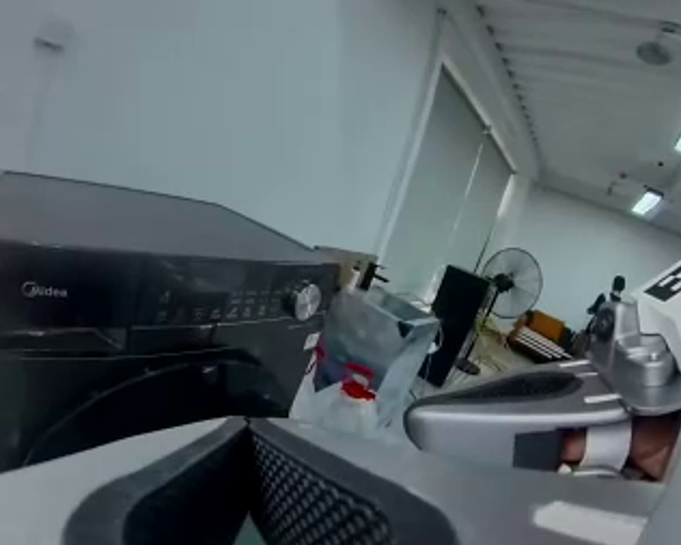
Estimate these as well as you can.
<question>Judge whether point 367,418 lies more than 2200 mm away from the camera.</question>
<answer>Nope</answer>
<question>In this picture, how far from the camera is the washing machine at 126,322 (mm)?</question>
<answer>317</answer>
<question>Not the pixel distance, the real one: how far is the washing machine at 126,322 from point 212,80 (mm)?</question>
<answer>994</answer>
